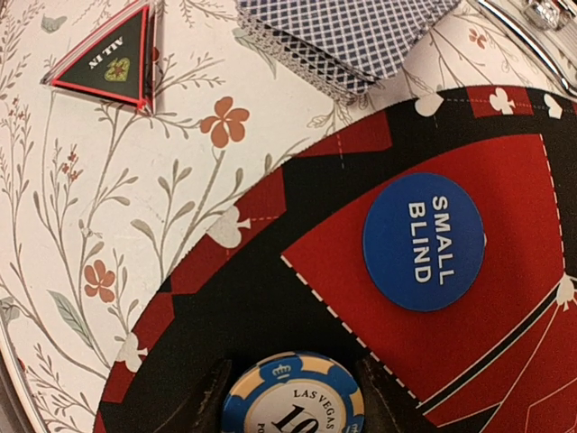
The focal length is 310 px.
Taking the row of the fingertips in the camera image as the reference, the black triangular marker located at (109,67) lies above it.
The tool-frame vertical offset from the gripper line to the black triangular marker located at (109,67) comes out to 9.9 cm up.
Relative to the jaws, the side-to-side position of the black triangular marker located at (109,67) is 7.9 cm to the left.
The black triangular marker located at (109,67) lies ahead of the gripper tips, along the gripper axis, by 6.1 cm.
